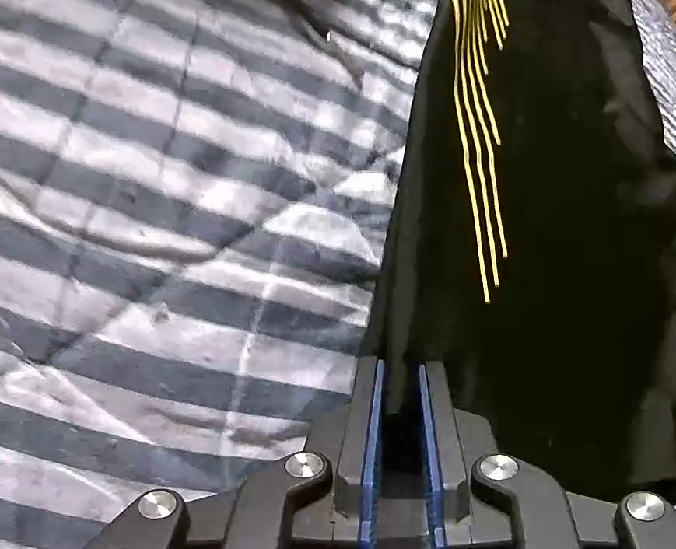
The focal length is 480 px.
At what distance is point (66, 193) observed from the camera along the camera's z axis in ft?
0.43

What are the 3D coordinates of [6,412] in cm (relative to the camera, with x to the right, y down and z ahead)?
(-9.2, 3.9, 10.5)

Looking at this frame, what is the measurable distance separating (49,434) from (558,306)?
20.8 cm

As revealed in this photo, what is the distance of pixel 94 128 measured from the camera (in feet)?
0.46

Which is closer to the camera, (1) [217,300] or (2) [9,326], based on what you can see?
(2) [9,326]

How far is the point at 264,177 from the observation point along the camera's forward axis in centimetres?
16.9

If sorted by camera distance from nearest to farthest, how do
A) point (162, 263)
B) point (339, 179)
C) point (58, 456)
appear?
point (58, 456), point (162, 263), point (339, 179)

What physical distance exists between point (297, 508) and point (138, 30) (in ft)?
0.56

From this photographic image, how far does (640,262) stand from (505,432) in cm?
14.7

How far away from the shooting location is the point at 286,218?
0.17 m

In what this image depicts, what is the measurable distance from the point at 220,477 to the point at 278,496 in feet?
0.23

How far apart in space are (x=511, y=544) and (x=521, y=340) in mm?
138

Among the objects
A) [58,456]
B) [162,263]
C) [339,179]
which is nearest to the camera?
[58,456]

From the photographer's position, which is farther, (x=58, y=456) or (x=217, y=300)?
(x=217, y=300)

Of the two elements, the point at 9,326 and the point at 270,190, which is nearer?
the point at 9,326

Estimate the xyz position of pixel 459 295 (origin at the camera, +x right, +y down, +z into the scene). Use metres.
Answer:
(0.046, 0.008, 0.180)

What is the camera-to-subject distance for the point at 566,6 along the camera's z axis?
31.9 centimetres

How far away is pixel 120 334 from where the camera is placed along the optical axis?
0.425 ft

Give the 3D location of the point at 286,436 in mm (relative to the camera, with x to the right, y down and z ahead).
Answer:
(-17, 51, 146)

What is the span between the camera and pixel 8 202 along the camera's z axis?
119 mm

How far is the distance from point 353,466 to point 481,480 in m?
0.02

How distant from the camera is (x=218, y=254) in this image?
152mm

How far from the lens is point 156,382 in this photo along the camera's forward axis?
0.430 ft
